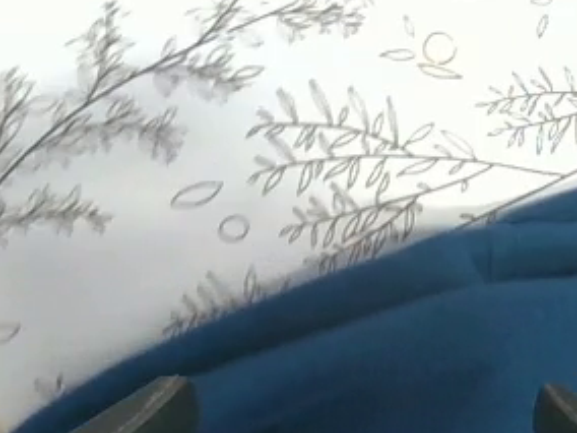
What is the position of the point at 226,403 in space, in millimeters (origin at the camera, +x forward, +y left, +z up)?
(177, 14, -42)

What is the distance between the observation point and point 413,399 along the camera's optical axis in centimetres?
17.5

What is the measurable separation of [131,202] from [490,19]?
91 millimetres

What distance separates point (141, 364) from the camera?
182 millimetres

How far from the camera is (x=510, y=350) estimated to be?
17.3 cm

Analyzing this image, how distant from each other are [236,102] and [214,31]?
0.016 meters

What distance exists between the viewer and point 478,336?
0.173 meters

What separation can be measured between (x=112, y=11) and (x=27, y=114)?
2.9 cm

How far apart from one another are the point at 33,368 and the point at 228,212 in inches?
2.32

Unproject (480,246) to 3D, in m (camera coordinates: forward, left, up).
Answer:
(0.184, -0.045, -0.007)

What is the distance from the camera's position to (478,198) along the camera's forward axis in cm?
18.8

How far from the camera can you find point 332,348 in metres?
0.176

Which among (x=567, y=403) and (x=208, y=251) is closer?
(x=567, y=403)

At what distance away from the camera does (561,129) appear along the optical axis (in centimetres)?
18.6

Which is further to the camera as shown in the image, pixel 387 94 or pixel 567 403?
pixel 387 94

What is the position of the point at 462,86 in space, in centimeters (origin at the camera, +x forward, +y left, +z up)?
(18.4, -4.0, 3.0)

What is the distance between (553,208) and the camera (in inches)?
7.40

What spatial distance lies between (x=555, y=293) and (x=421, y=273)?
0.031 m

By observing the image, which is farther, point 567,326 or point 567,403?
point 567,326

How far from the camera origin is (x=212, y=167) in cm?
18.5
